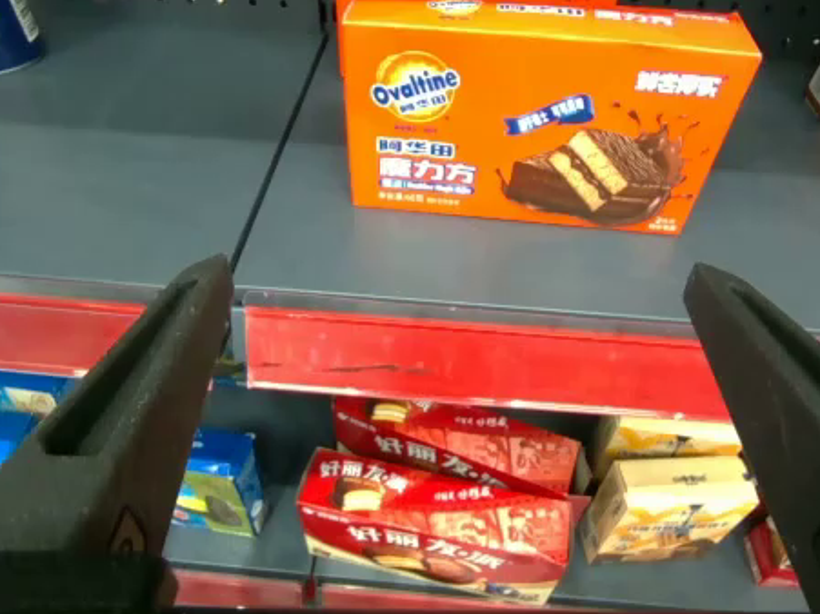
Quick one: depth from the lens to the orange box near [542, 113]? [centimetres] Approximately 26.1 cm.
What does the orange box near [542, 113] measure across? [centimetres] Approximately 9.8 cm.
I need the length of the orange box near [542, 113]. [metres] Approximately 0.168 m.
